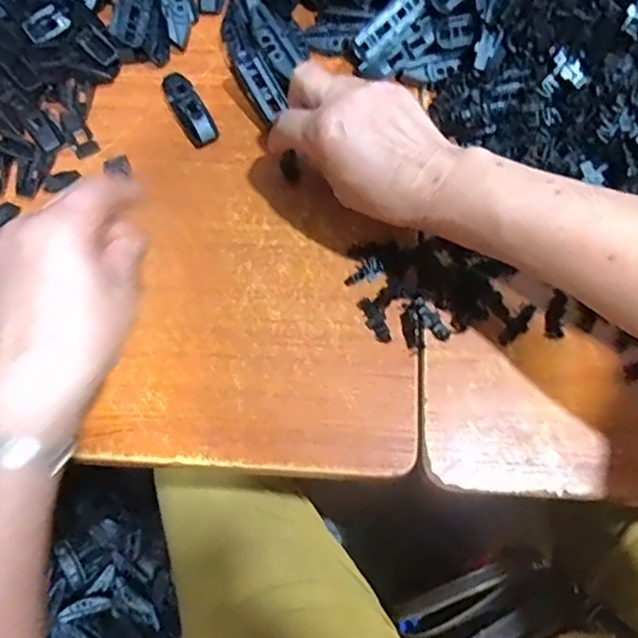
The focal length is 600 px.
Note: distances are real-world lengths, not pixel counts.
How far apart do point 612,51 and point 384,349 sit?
0.847 ft

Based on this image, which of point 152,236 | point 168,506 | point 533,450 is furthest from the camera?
point 168,506

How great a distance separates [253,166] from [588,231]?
0.25 metres

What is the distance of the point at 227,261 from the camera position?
43.3 centimetres

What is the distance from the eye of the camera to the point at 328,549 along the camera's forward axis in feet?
1.69

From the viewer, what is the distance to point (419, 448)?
1.253ft

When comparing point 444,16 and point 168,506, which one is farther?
point 168,506

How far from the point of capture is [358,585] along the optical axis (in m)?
0.51

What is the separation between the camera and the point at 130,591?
0.86m

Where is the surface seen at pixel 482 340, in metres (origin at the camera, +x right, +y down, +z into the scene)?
(0.111, 0.015, 0.405)

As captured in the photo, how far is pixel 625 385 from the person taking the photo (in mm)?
396

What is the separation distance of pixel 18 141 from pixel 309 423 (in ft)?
1.03

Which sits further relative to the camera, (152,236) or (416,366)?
(152,236)

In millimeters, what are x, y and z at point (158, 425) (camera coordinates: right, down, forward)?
(-106, 70, 393)

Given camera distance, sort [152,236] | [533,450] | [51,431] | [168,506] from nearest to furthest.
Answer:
[51,431] < [533,450] < [152,236] < [168,506]

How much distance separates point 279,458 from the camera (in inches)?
15.16

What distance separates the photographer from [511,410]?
1.280ft

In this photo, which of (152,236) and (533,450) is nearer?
(533,450)

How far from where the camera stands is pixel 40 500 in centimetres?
26.9

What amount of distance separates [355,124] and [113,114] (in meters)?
0.23

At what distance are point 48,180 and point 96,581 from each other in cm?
64.0

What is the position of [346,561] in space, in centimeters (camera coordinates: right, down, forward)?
(2.4, 21.2, 52.3)

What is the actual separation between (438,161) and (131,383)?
244 millimetres
